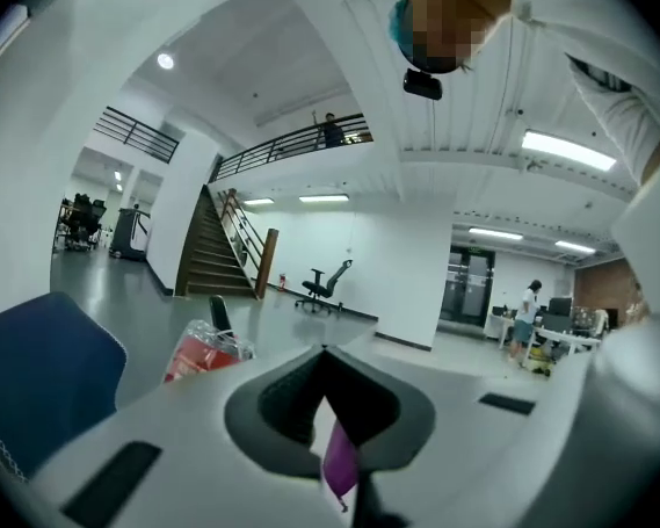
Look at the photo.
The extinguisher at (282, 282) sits 13.2 ft from the camera.
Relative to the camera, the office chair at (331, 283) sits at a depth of 10.1 ft.
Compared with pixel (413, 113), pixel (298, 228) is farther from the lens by 9.0 ft.
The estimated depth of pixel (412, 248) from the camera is 9.7 ft.
